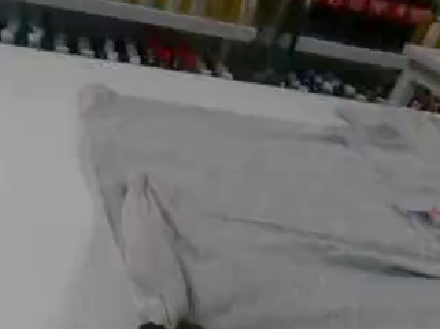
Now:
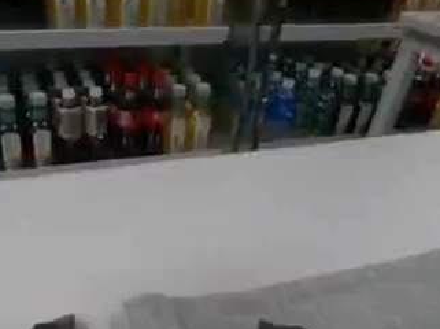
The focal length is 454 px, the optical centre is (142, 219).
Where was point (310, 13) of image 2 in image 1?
[332, 32]
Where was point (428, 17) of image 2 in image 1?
[425, 50]
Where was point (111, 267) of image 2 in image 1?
[79, 87]
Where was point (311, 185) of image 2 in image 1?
[224, 93]
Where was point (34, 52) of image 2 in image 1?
[94, 21]
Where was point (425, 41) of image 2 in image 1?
[420, 71]
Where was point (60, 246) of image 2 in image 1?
[56, 75]
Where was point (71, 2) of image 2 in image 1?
out of view
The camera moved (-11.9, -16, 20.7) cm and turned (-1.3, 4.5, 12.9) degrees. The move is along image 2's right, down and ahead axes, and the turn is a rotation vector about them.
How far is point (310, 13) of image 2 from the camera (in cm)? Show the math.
Match in image 1: (332, 32)
Lens distortion: small
Corrected for the turn = (332, 32) rotated by (1.3, -4.5, -12.9) degrees = (247, -9)
Shift in x = 247 − 310 = -63 px
Pixels from centre = 247 − 142 = 105 px
Depth = (focal length × move right − pixels from centre × move ahead) / shift = (454 × (-11.9) − 105 × 20.7) / (-63) = (-5402.6 − 2173.5) / (-63) = -7576.1 / (-63) = 120.3 cm
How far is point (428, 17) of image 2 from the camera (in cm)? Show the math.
Match in image 1: (425, 50)
Lens distortion: small
Corrected for the turn = (425, 50) rotated by (1.3, -4.5, -12.9) degrees = (337, -8)
Shift in x = 337 − 428 = -91 px
Pixels from centre = 337 − 142 = 195 px
Depth = (focal length × move right − pixels from centre × move ahead) / shift = (454 × (-11.9) − 195 × 20.7) / (-91) = (-5402.6 − 4036.5) / (-91) = -9439.1 / (-91) = 103.7 cm
